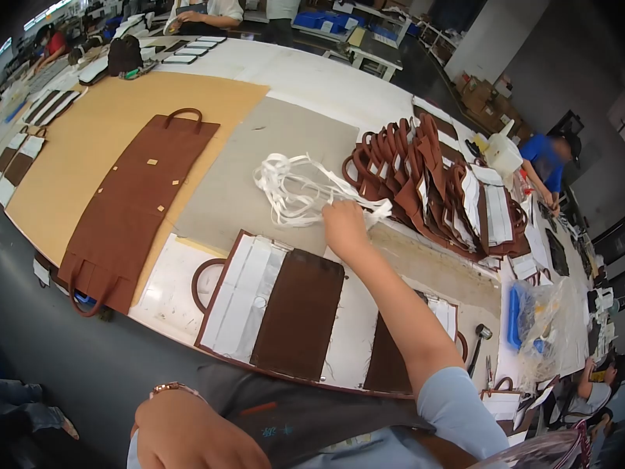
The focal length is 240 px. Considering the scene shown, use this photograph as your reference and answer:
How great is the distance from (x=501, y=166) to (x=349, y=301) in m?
1.029

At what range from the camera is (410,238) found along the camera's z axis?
0.567m

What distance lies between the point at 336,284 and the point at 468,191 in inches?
17.84

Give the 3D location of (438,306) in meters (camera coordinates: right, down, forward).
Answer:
(0.292, 0.164, 0.483)

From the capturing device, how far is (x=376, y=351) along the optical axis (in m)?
0.407

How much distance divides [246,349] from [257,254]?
175mm

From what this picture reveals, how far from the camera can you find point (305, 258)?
46.5cm

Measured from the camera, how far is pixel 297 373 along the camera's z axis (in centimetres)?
35.5

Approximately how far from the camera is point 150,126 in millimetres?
519

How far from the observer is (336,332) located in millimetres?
411

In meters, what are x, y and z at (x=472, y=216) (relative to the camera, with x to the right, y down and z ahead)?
(0.412, -0.050, 0.519)

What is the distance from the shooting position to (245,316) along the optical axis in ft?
1.247

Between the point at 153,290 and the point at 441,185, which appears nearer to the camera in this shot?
the point at 153,290

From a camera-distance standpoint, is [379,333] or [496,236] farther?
[496,236]

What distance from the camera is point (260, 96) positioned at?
0.683 meters

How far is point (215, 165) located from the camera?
0.519 metres

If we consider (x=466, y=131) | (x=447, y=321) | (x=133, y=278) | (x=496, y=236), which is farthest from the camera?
(x=466, y=131)

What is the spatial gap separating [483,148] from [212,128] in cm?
120.1

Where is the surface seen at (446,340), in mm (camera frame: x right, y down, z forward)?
(193, 151, 282)

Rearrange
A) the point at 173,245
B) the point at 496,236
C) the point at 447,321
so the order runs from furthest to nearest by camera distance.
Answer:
the point at 496,236 → the point at 447,321 → the point at 173,245

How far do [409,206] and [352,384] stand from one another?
39.1cm

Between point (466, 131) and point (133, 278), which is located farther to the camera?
point (466, 131)

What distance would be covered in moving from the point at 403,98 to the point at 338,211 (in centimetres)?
84.8
